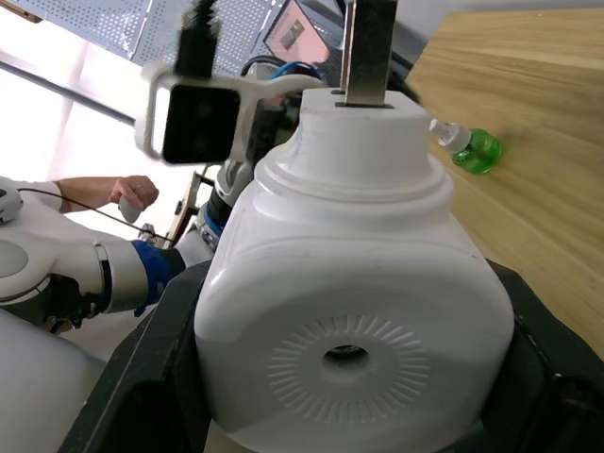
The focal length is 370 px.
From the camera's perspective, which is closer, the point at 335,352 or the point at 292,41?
the point at 335,352

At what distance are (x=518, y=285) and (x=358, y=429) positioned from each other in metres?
0.045

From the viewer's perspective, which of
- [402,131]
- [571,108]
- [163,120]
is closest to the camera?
[402,131]

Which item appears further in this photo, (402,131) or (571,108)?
(571,108)

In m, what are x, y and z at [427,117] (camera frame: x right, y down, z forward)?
(0.021, -0.018, 0.062)

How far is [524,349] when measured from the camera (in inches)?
2.44

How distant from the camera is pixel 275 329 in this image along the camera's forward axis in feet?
0.205

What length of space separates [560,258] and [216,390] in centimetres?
34.2

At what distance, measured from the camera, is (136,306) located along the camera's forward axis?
0.335 meters

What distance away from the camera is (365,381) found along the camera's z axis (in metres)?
0.071

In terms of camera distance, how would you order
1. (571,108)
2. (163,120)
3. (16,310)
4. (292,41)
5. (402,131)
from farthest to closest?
(292,41) → (571,108) → (16,310) → (163,120) → (402,131)

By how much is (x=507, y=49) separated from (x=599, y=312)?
1.102 feet

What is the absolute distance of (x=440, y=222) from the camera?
0.212 feet

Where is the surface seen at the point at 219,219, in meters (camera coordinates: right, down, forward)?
(-0.068, -0.005, 0.313)

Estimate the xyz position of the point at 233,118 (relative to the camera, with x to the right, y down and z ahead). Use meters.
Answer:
(-0.034, -0.055, 0.190)

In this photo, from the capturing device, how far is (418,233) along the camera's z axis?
2.44 inches

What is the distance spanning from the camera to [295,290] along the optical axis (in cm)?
5.8

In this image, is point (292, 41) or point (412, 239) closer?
point (412, 239)

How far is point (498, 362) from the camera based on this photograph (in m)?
0.066

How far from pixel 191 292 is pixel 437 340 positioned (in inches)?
1.90

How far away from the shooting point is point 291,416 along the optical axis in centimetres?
7.5

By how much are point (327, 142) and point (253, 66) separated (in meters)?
0.228
